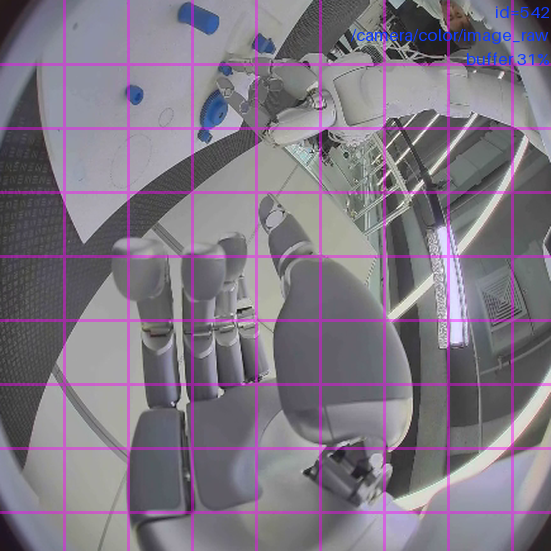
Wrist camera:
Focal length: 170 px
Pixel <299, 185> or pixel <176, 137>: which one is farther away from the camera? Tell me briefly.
Of the two, pixel <299, 185> and pixel <176, 137>, the farther is pixel <299, 185>.
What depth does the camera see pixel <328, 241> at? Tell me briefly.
The distance between the lens and pixel <328, 241> is 1182 mm.
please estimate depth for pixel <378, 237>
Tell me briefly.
The depth of pixel <378, 237> is 2210 mm.
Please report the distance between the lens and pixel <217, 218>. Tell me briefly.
The estimated depth of pixel <217, 218> from the camera is 1075 mm.
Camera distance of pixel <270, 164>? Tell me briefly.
The estimated depth of pixel <270, 164> from the camera is 1116 mm.
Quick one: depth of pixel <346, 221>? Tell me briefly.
From the lens, pixel <346, 221> is about 1196 mm away.
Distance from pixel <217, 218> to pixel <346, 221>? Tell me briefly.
The distance of pixel <346, 221> from pixel <217, 218> is about 933 mm.
